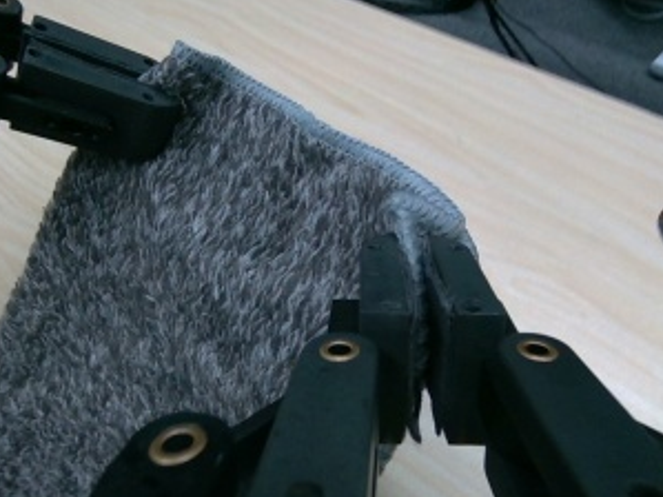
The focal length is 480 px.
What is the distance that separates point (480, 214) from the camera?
25.7 centimetres

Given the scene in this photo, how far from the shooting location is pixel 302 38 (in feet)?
1.205

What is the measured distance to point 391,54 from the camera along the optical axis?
1.149ft

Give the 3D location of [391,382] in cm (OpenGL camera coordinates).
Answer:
(0.9, -2.0, -7.3)

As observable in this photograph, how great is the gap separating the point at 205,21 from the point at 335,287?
359 mm

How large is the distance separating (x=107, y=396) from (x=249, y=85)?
9.6cm

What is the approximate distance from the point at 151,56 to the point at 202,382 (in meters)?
0.314

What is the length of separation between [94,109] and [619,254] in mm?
239

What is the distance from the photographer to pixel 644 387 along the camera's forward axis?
196mm

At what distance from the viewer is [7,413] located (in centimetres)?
14.9

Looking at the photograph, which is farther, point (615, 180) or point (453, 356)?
point (615, 180)

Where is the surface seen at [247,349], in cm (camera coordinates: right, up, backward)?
(-1.8, -2.2, -10.7)

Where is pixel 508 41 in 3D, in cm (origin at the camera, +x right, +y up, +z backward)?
(55.0, 64.3, -144.1)

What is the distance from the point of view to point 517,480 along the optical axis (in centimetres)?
6.4

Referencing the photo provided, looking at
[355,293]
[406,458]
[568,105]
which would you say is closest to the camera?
[355,293]

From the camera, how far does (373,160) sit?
0.108m

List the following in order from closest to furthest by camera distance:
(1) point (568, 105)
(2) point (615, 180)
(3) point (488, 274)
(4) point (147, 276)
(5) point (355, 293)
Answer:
(5) point (355, 293), (4) point (147, 276), (3) point (488, 274), (2) point (615, 180), (1) point (568, 105)

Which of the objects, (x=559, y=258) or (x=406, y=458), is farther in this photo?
(x=559, y=258)

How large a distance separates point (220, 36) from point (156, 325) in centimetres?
30.4

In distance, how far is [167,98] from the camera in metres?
0.142

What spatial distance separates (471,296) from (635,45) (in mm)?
1730

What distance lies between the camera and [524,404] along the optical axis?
0.190ft

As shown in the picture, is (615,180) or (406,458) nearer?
(406,458)
